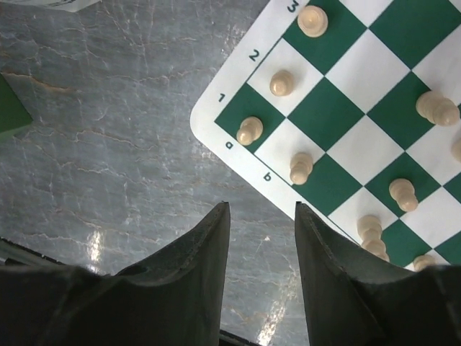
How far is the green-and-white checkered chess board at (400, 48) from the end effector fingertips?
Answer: 5.1 inches
